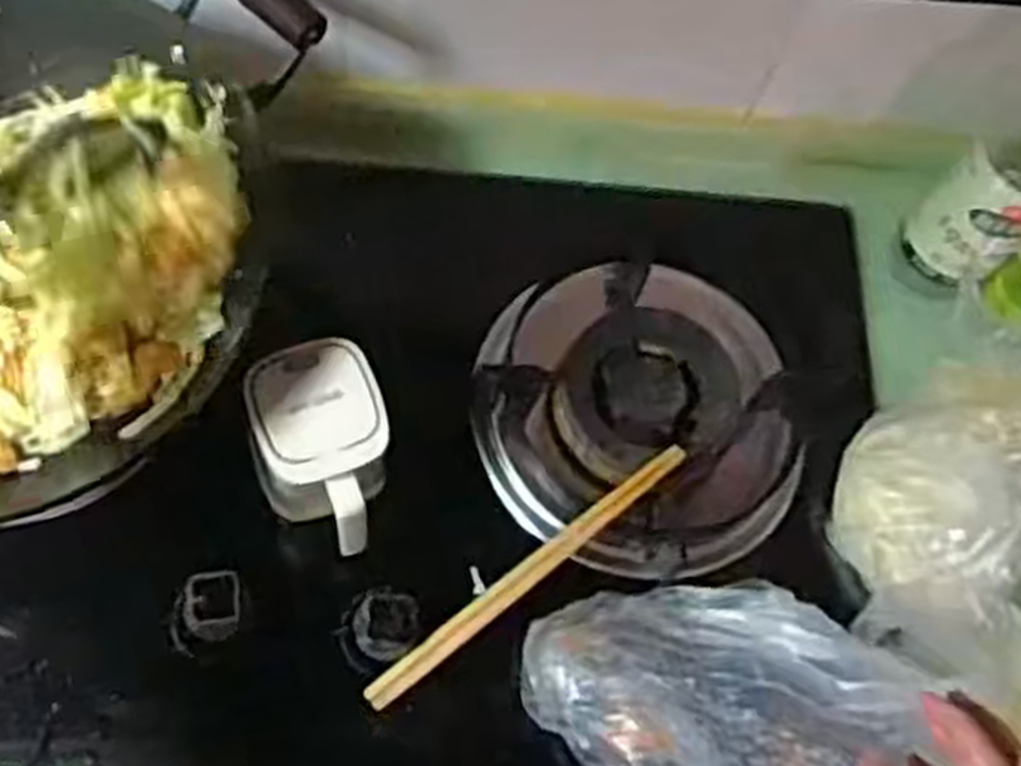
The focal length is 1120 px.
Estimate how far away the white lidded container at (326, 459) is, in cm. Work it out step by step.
Edges: (308, 341), (344, 556)
Physical span ~ 13.1 cm
Apparent span = sqrt((344 - 308)**2 + (556 - 341)**2) = 218 px
Depth = focal length * physical span / apparent span = 1120 * 13.1 / 218 = 67.3 cm
